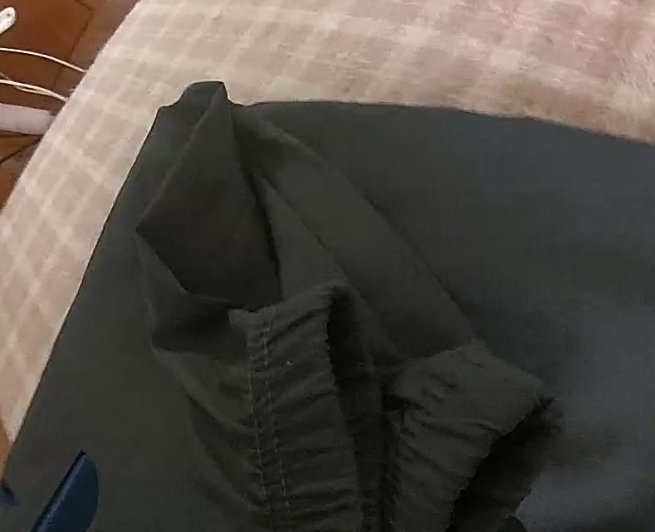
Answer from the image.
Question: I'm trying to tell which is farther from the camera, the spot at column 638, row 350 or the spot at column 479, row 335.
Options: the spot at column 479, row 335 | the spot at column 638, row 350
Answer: the spot at column 479, row 335

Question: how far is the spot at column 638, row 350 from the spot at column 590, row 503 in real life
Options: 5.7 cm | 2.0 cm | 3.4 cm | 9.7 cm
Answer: 3.4 cm

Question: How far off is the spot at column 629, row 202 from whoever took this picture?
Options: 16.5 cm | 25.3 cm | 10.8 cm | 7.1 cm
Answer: 10.8 cm

